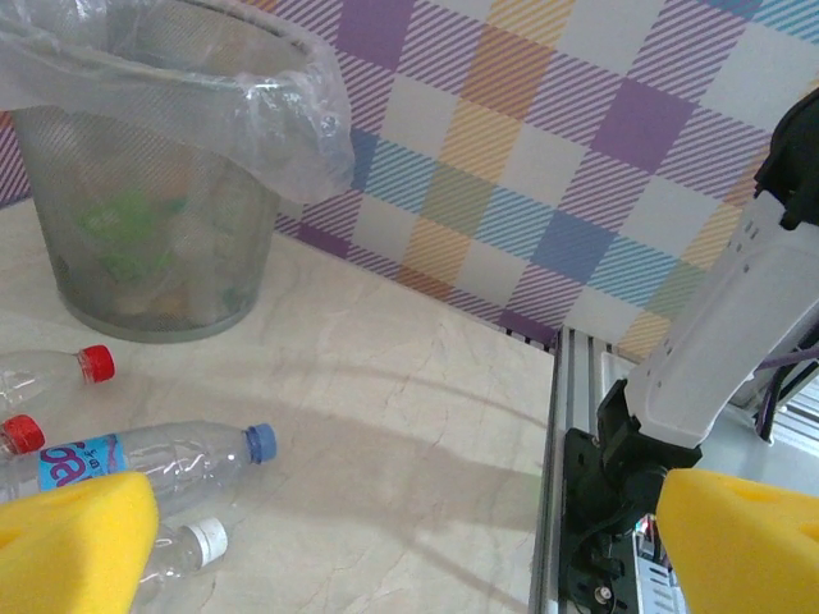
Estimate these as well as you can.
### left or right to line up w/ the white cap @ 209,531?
Left

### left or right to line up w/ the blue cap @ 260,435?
Left

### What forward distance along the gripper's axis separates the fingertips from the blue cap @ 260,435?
261 millimetres

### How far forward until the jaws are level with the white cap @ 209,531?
183 millimetres

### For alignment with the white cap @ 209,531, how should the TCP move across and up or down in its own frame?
138 millimetres left and 227 millimetres down

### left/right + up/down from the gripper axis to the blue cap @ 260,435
118 millimetres left and 206 millimetres down

